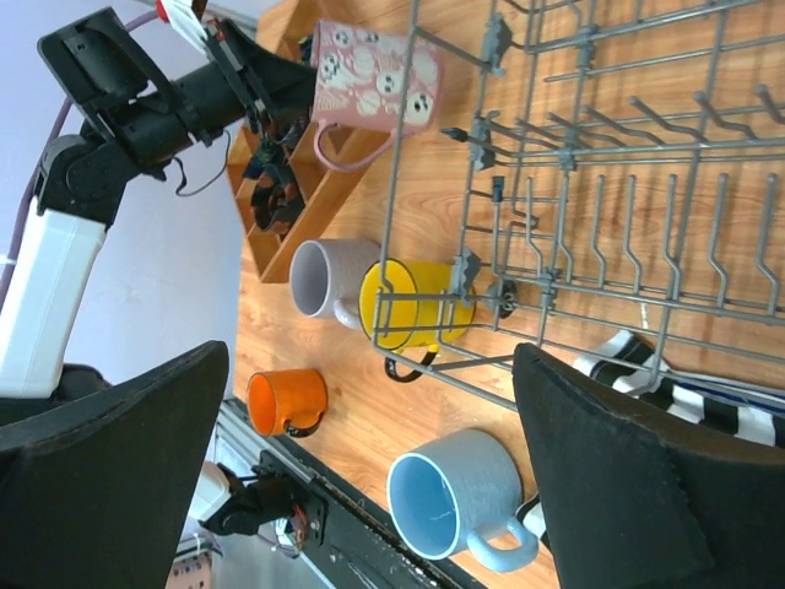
If arms enter from the left and right edges of the photo and the nearer arm always does the grasp, should the right arm take the rack seen at x=620, y=209? Format: JSON
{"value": "yes"}
If the robot grabbed at the view's centre and missed the rack seen at x=620, y=209, on which side of the rack seen at x=620, y=209 did that attempt land, left or right? Format: JSON
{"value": "left"}
